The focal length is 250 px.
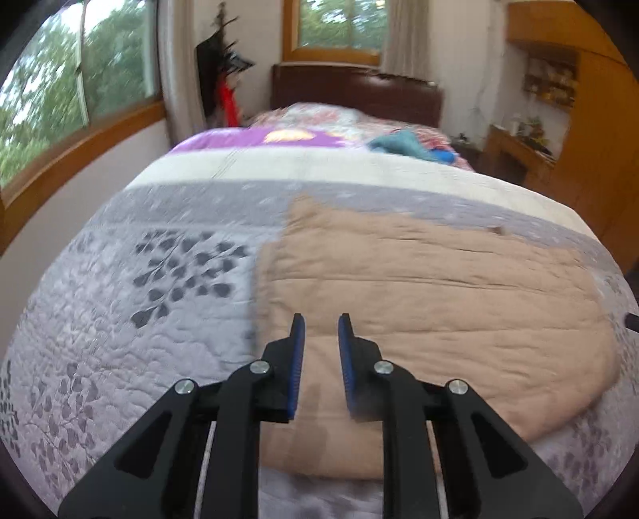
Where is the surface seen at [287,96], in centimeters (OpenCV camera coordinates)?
(-34.2, -170.9, 208.1)

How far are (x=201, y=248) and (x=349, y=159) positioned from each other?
386 mm

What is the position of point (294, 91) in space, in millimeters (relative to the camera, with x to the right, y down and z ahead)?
(-266, -1751, 2039)

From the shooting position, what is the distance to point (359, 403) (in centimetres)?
6.7

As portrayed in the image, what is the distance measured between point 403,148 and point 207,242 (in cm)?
118.6

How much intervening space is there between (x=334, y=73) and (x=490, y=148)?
1894 mm

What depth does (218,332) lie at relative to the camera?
0.215m

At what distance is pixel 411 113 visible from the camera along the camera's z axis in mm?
2067

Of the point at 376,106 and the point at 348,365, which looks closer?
the point at 348,365

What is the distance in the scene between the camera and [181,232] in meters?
0.317

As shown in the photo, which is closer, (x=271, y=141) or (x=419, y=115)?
(x=271, y=141)

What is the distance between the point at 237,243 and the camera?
30.4cm

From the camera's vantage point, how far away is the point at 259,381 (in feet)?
0.227

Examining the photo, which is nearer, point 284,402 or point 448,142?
point 284,402

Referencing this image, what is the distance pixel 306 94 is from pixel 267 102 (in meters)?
0.423

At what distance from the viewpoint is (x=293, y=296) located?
211 mm

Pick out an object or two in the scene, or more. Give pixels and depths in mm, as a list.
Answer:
- tan quilted padded jacket [431, 304]: 216 mm
- grey leaf-patterned quilted bedspread [132, 331]: 200 mm

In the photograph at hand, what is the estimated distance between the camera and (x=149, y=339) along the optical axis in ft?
0.653
